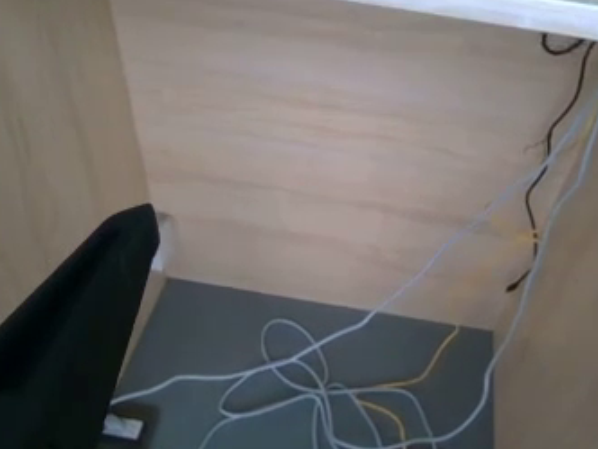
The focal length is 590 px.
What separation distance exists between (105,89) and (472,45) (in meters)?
0.54

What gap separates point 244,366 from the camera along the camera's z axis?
1.19 metres

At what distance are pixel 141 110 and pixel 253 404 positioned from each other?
1.914ft

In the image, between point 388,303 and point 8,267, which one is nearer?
point 8,267

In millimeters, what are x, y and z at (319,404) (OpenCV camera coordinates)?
(44, 355, 1141)

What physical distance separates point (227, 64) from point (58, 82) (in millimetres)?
264

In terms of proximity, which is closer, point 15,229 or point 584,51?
point 15,229

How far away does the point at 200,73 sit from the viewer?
94.4cm

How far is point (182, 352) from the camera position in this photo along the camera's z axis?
1212 millimetres

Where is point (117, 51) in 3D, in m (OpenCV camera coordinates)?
(-0.272, -0.262, 0.929)

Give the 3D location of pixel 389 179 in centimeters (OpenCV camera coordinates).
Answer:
(16.1, -7.7, 101.8)

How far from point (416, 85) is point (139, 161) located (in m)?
0.51

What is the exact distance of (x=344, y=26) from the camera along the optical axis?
33.35 inches

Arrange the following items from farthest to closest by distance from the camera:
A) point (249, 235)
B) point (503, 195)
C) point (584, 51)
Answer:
point (249, 235)
point (503, 195)
point (584, 51)

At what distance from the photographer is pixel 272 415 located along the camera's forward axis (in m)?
1.13

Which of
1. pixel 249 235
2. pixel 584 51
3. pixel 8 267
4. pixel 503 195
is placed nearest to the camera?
pixel 8 267

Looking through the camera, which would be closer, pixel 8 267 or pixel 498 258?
pixel 8 267

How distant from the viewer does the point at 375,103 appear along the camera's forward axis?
921mm

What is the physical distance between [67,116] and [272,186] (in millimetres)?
391

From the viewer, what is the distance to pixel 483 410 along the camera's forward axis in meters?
1.13

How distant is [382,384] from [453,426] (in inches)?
6.23

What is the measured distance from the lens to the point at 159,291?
1.30m

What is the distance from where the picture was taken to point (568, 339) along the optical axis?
0.84m
